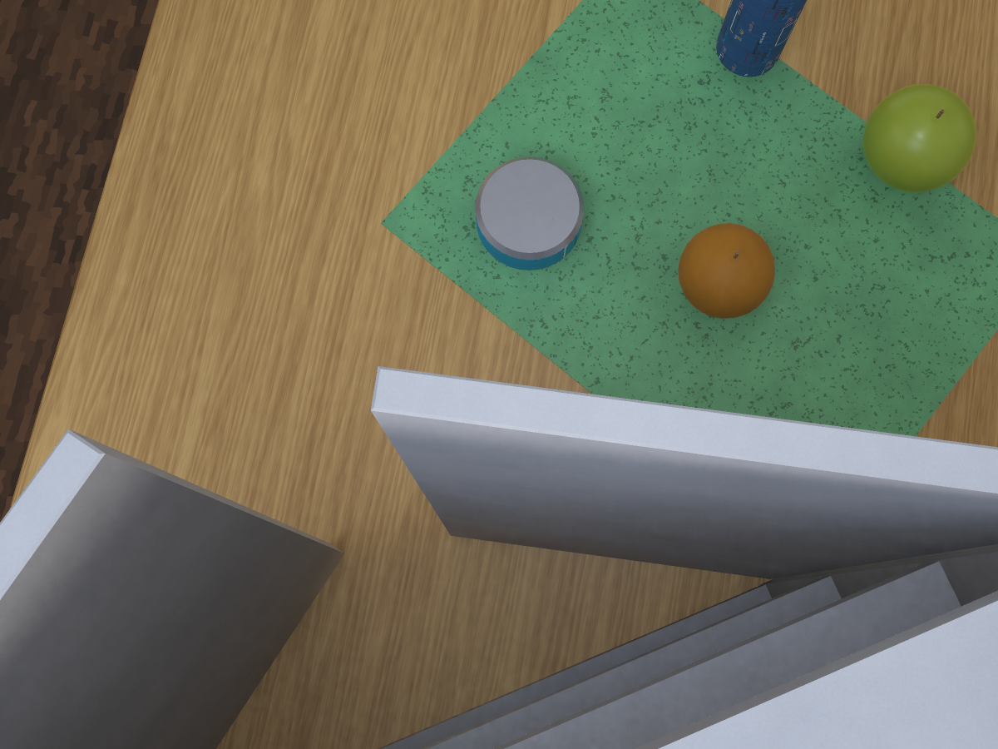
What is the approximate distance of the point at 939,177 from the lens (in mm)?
844

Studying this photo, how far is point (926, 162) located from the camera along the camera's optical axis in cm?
83.5

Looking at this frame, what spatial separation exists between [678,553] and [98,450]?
1.497 ft

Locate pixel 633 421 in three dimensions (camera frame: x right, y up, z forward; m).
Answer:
(0.041, -0.014, 0.335)

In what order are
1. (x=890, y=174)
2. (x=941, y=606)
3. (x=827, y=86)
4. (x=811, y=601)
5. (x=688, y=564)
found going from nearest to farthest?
(x=941, y=606), (x=811, y=601), (x=688, y=564), (x=890, y=174), (x=827, y=86)

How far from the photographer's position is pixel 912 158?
0.84m

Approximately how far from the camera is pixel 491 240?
2.809 feet

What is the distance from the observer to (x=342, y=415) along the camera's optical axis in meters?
0.86

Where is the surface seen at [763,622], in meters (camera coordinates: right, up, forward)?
(0.154, -0.145, 0.646)

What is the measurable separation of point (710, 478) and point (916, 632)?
82mm

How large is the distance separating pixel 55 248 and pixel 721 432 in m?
1.51

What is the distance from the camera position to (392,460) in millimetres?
854

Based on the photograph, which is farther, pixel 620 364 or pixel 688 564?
pixel 620 364

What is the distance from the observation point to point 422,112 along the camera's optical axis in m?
0.92

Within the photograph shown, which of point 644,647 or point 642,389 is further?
point 642,389

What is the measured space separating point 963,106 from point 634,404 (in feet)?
2.06

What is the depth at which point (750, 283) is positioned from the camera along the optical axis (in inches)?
32.21
